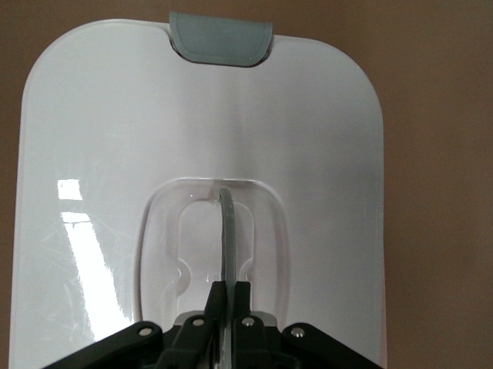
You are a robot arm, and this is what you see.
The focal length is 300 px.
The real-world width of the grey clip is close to 33 mm.
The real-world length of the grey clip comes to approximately 65 mm.
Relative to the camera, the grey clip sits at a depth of 199 mm.
